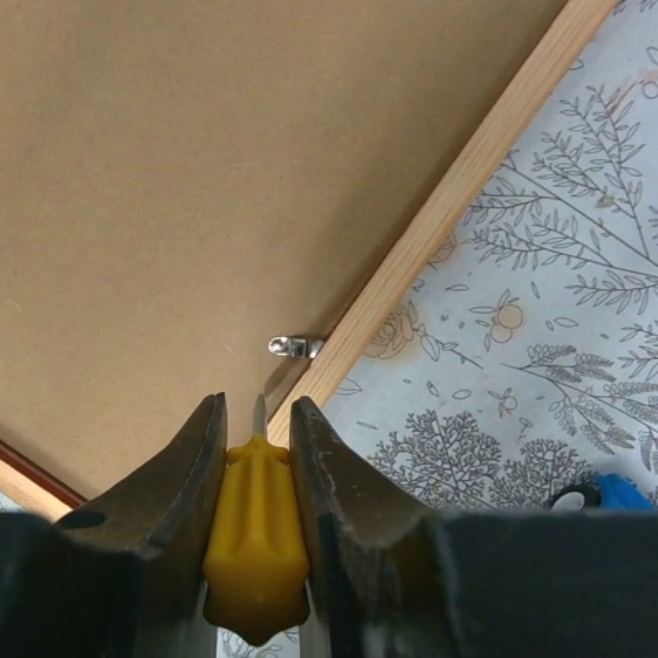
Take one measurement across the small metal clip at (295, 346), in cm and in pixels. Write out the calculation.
Actual size: about 2.2 cm
Opposite edges: (269, 345), (321, 348)
Size in the image = sqrt((321 - 269)^2 + (348 - 345)^2) = 52 px
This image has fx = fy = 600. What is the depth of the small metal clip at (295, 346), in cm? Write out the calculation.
Distance from the camera = focal length * actual size / size in the image = 600 * 2.2 / 52 = 25.4 cm
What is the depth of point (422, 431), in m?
0.254
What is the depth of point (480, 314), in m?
0.242
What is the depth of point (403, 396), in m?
0.253
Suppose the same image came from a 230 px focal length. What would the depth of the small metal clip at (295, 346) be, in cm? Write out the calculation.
Distance from the camera = focal length * actual size / size in the image = 230 * 2.2 / 52 = 9.7 cm
